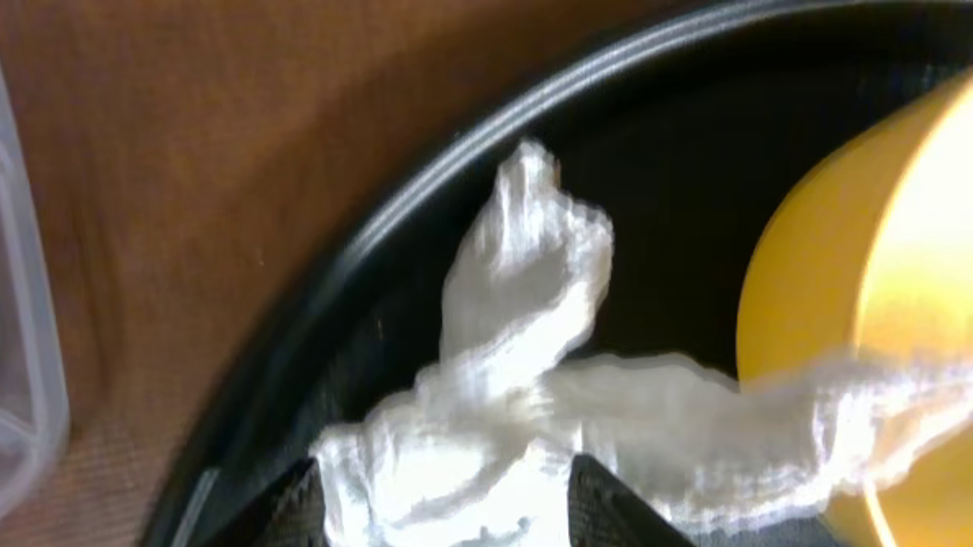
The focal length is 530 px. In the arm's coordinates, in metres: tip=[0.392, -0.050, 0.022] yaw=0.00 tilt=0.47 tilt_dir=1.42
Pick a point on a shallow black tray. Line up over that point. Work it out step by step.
Shallow black tray: pixel (687, 122)
Where the gripper would land: (441, 465)
Error right in the picture ≈ 0.060 m
Error up in the picture ≈ 0.076 m
Picture right, in the arm's axes = (cos(yaw), sin(yaw)) = (cos(0.00), sin(0.00)) = (1.000, 0.000)
Picture up, in the arm's axes = (-sin(yaw), cos(yaw)) = (0.000, 1.000)
Move = error right · picture right + error up · picture up = 0.060 · (1.000, 0.000) + 0.076 · (0.000, 1.000) = (0.060, 0.076) m
New position = tip + move = (0.392, -0.050) + (0.060, 0.076) = (0.452, 0.026) m
Distance to move = √(0.060² + 0.076²) = 0.097 m
Lined up before the move (within 0.02 m)? 0.097 ≥ 0.02, so no
